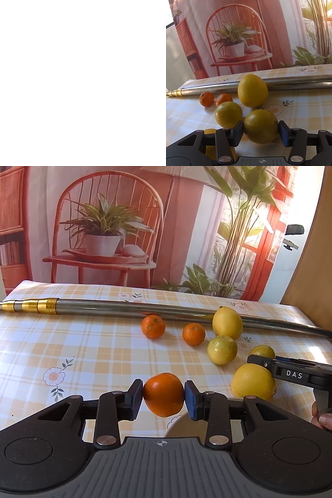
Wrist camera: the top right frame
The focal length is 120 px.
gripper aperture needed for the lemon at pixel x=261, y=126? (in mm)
37 millimeters
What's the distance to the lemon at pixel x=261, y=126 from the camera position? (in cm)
12.3 centimeters
